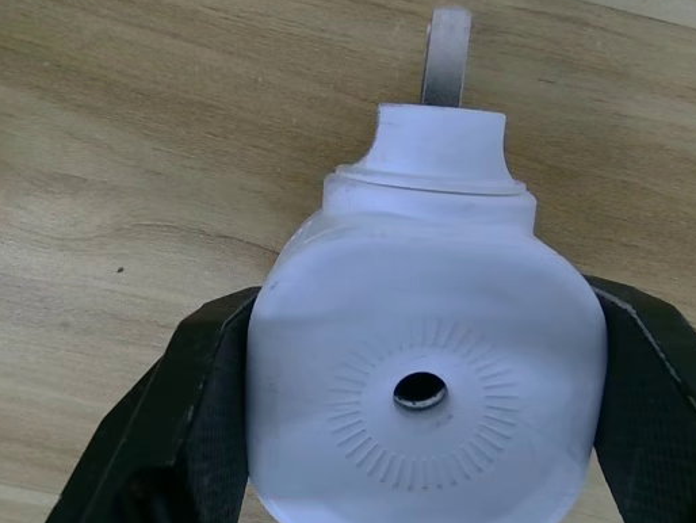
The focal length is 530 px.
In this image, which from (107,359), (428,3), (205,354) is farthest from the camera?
(107,359)

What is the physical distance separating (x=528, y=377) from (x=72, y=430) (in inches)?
4.27

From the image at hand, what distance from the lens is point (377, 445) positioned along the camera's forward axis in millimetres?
83

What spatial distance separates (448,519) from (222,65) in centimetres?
9.3

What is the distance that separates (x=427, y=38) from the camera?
0.10 m

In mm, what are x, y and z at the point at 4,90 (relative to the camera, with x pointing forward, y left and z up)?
(108, 70, 35)

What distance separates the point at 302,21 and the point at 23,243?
3.03 inches

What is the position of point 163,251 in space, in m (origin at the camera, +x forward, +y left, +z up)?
(0.117, 0.040, 0.002)

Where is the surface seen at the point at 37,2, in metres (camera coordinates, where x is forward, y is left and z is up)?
(0.104, 0.062, 0.051)

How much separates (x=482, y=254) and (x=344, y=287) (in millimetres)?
21

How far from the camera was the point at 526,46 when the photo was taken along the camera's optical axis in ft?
0.34

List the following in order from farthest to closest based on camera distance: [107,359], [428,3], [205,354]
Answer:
1. [107,359]
2. [428,3]
3. [205,354]

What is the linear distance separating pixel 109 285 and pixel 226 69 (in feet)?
0.18

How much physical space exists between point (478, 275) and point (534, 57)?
0.06 metres

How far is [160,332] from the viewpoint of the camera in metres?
0.12

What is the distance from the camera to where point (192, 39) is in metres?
0.10

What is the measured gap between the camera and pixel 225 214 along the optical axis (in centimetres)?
11.4

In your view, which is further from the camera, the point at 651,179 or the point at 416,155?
the point at 651,179

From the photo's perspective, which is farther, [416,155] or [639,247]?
[639,247]

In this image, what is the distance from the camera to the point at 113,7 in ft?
0.34

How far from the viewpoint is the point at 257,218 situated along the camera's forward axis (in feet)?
0.38

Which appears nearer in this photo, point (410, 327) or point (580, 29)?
point (410, 327)

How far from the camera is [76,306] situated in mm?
121
